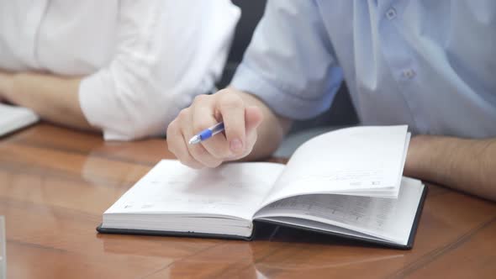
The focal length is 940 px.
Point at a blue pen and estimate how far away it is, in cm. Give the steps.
Location: (207, 134)
Endpoints: (189, 143), (223, 124)
Apparent span = sqrt((223 - 189)^2 + (143 - 124)^2) = 39 px
True span ≈ 3.6 cm
Distance from the camera = focal length * true span / apparent span = 940 * 3.6 / 39 = 86.8 cm
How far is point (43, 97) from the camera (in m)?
1.261
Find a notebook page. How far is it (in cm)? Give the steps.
Location: (199, 190)
Endpoints: (103, 213), (273, 181)
Apparent span = sqrt((273 - 103)^2 + (213 - 181)^2) = 173 px
True span ≈ 17.2 cm
Distance from the camera = focal length * true span / apparent span = 940 * 17.2 / 173 = 93.5 cm
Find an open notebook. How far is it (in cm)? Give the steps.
Location: (283, 194)
Endpoints: (104, 214), (419, 181)
Apparent span = sqrt((419 - 104)^2 + (214 - 181)^2) = 317 px
True span ≈ 29.7 cm
Distance from the camera = focal length * true span / apparent span = 940 * 29.7 / 317 = 88.1 cm
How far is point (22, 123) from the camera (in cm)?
126.5
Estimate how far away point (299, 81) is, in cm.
115.4
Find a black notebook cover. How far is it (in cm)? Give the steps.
Location: (278, 223)
Endpoints: (99, 231), (417, 226)
Apparent span = sqrt((417 - 99)^2 + (231 - 226)^2) = 318 px
True span ≈ 30.0 cm
Distance from the camera = focal length * true span / apparent span = 940 * 30.0 / 318 = 88.7 cm
